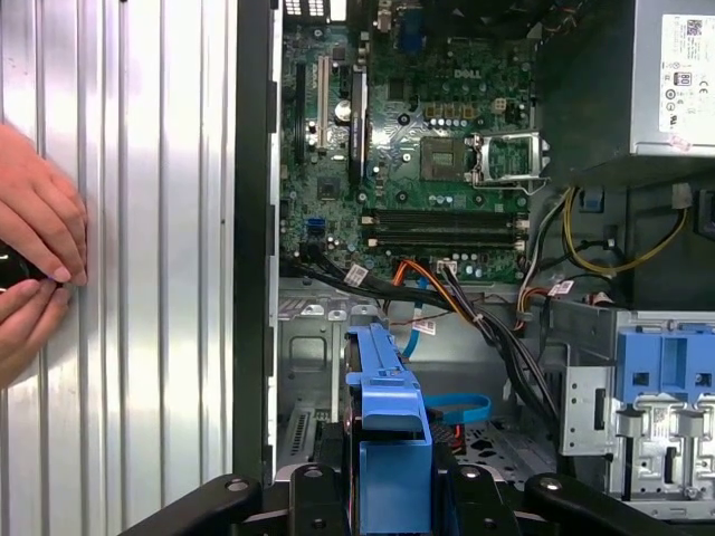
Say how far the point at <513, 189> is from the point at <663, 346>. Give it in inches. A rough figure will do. 8 inches or so.
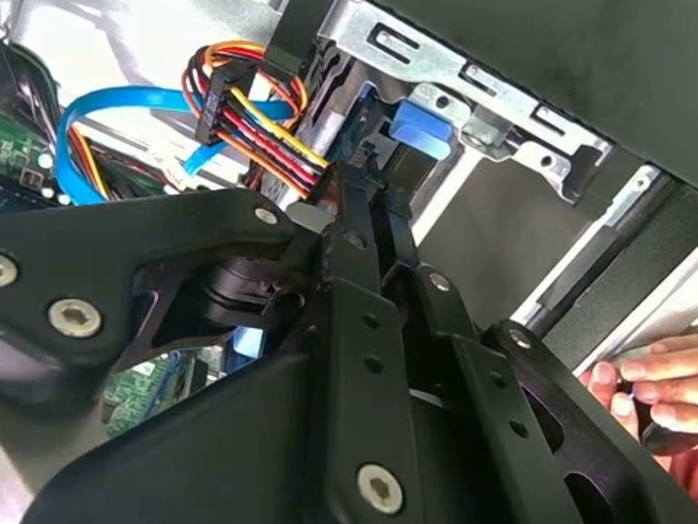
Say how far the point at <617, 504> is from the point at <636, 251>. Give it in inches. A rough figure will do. 4 inches or so.
